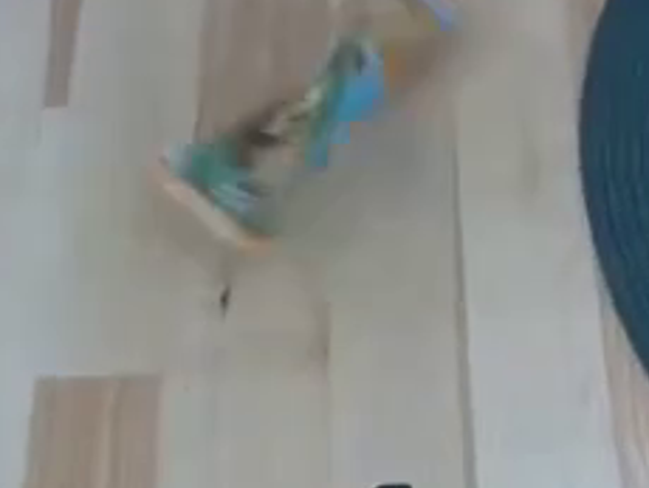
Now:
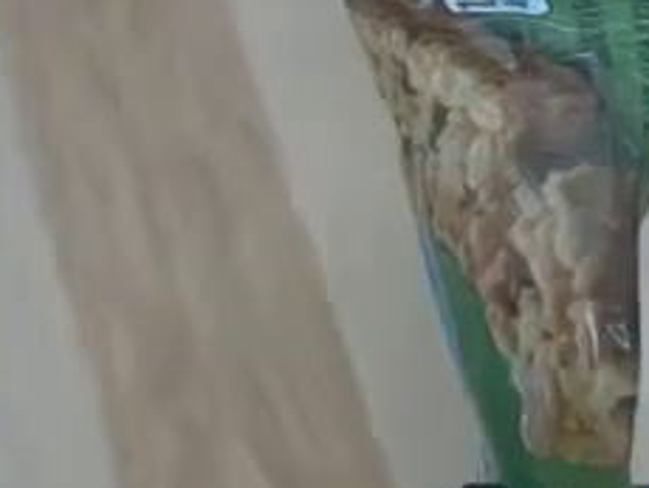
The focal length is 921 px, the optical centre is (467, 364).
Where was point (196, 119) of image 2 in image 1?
out of view
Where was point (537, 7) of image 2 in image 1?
out of view
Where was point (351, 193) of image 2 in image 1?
out of view
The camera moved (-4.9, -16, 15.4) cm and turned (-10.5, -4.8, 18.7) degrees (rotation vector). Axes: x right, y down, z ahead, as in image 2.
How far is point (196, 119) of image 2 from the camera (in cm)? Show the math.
Same point in image 1: out of view, so can't triangulate
Depth ≈ 17.2 cm
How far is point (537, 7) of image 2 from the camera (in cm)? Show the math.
Same point in image 1: out of view, so can't triangulate
Depth ≈ 9.0 cm
